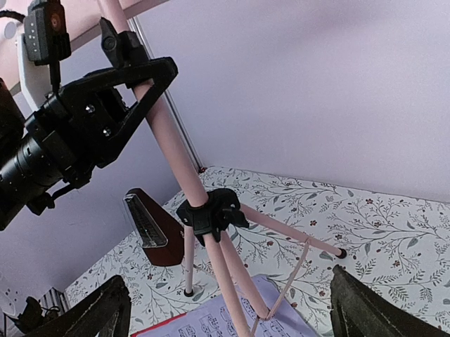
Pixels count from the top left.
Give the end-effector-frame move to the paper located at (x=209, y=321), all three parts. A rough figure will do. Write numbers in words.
Left three centimetres, down thirty-four centimetres, forward sixteen centimetres
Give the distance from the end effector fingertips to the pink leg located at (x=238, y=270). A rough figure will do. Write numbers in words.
Nineteen centimetres
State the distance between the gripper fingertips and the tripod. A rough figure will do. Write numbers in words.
Twelve centimetres
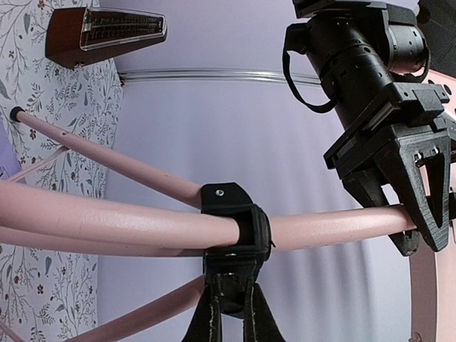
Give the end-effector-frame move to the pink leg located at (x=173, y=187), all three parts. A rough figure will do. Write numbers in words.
Left three centimetres, up two centimetres, forward five centimetres
